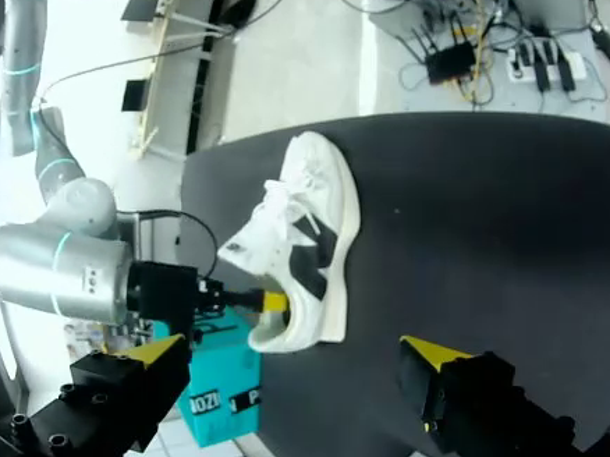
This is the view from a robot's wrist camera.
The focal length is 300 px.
Operator: what depth is the spot at pixel (322, 21) at
[1] 0.78 meters
[2] 0.41 meters
[3] 1.51 meters
Robot: 3
Operator: How far into the scene is the spot at pixel (216, 343), counting from the camera?
[1] 0.26 meters
[2] 0.51 meters
Robot: 2
Operator: Compute the depth difference, the spot at pixel (192, 138) minus the spot at pixel (282, 208).
[1] 5.77 meters
[2] 2.80 meters
Robot: 2
